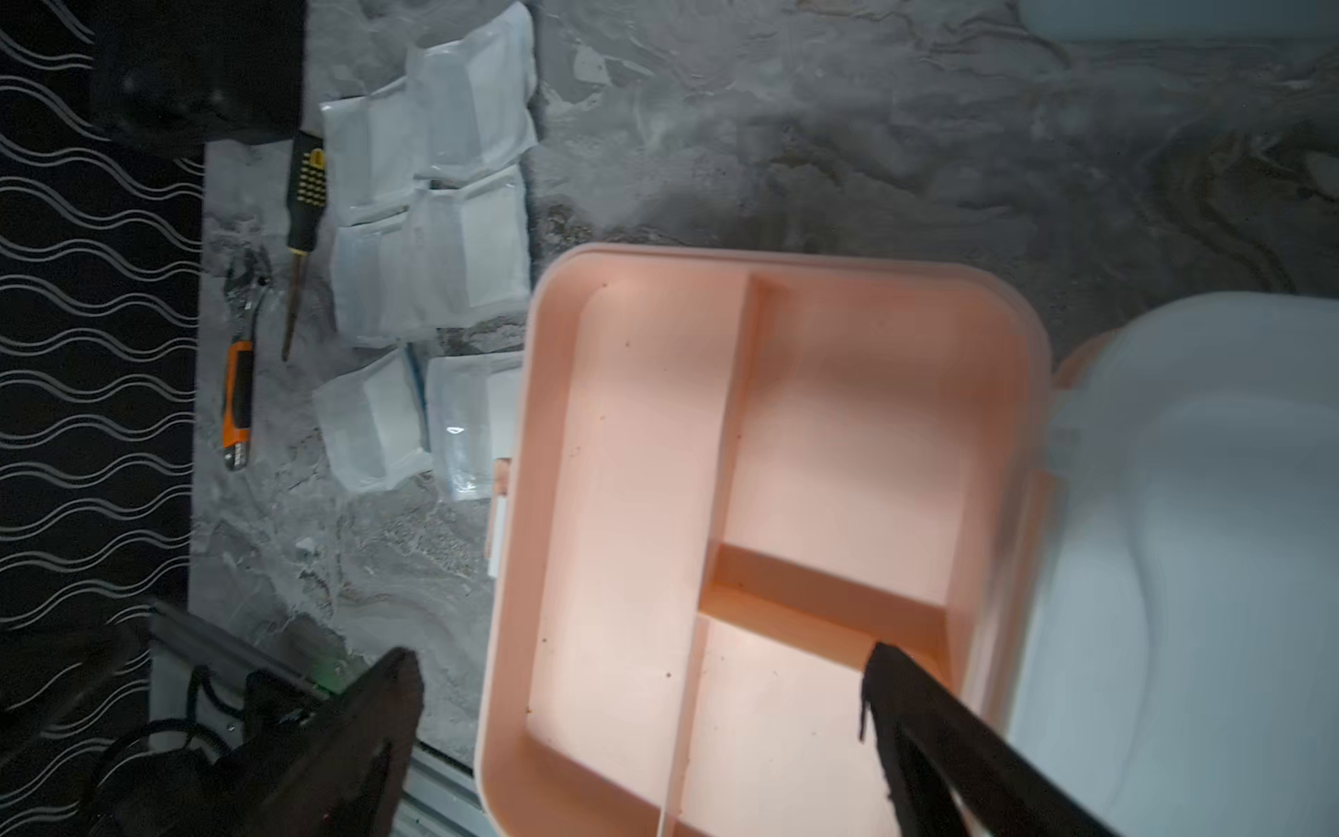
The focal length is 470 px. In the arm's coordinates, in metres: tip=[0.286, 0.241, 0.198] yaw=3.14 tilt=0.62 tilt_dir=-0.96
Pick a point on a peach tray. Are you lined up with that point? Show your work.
Peach tray: pixel (778, 423)
Spot straight below the gripper: (737, 565)
Error right in the picture ≈ 0.015 m
Error up in the picture ≈ 0.049 m
Picture right, in the arm's axes = (cos(yaw), sin(yaw)) = (cos(3.14), sin(3.14)) = (-1.000, 0.002)
Picture up, in the arm's axes = (-sin(yaw), cos(yaw)) = (-0.002, -1.000)
Move = error right × picture right + error up × picture up = 0.015 × (-1.000, 0.002) + 0.049 × (-0.002, -1.000) = (-0.015, -0.049) m
Target = tip + move = (0.286, 0.241) + (-0.015, -0.049) = (0.271, 0.192) m
Length of the move = √((-0.015)² + (-0.049)²) = 0.051 m
Lined up (within 0.02 m)? 0.051 ≥ 0.02, so no
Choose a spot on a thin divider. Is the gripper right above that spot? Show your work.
Thin divider: pixel (755, 294)
Spot straight below the gripper: (737, 565)
Error right in the picture ≈ 0.008 m
Error up in the picture ≈ 0.090 m
Picture right, in the arm's axes = (cos(yaw), sin(yaw)) = (cos(3.14), sin(3.14)) = (-1.000, 0.002)
Picture up, in the arm's axes = (-sin(yaw), cos(yaw)) = (-0.002, -1.000)
Move = error right × picture right + error up × picture up = 0.008 × (-1.000, 0.002) + 0.090 × (-0.002, -1.000) = (-0.008, -0.090) m
Target = tip + move = (0.286, 0.241) + (-0.008, -0.090) = (0.278, 0.151) m
Length of the move = √((-0.008)² + (-0.090)²) = 0.090 m
Lined up (within 0.02 m)? 0.090 ≥ 0.02, so no
